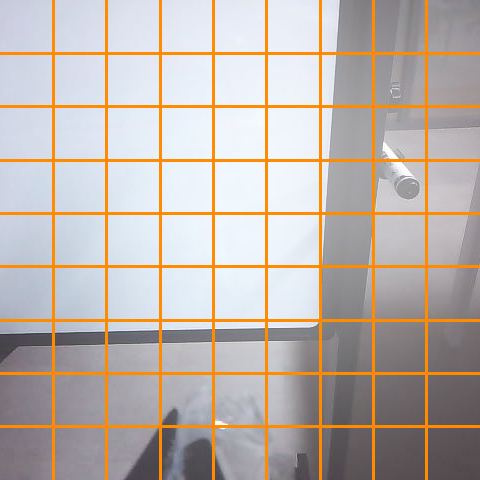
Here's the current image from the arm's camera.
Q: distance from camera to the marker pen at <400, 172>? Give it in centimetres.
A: Around 35.4 cm
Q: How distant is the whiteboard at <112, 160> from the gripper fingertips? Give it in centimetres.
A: Around 30.7 cm
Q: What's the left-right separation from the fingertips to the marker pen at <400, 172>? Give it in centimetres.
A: Right 13.7 cm
